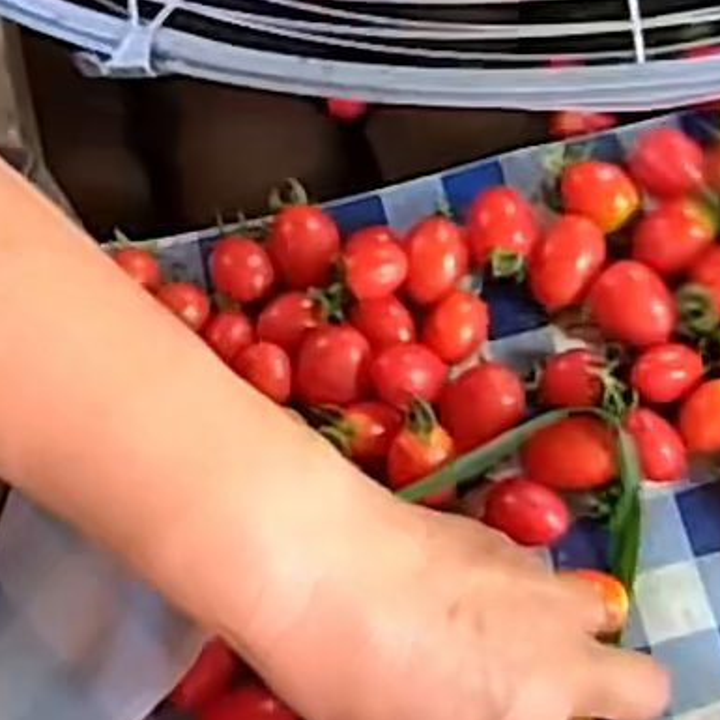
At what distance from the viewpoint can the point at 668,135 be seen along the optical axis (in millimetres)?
475

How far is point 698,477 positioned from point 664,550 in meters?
0.030

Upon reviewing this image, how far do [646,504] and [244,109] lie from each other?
24.7 cm

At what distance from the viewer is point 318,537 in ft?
1.068

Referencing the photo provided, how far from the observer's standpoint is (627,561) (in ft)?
1.423

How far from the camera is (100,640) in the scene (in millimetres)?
393

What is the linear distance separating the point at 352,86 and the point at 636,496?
173mm

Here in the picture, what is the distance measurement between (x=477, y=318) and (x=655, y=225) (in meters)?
0.075

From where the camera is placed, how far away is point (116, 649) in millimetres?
391

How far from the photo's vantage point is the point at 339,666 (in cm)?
33.4

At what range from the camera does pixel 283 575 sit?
32.3cm

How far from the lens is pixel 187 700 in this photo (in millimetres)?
416

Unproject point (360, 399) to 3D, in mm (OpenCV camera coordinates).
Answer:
(0, 14, 446)

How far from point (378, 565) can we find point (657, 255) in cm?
18.9

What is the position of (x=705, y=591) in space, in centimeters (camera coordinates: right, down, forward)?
(12.1, 8.1, 43.4)

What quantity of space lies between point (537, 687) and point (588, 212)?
192mm

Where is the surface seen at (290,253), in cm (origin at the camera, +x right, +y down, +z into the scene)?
(-2.6, -4.0, 47.3)

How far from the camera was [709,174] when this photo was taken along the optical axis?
18.49 inches
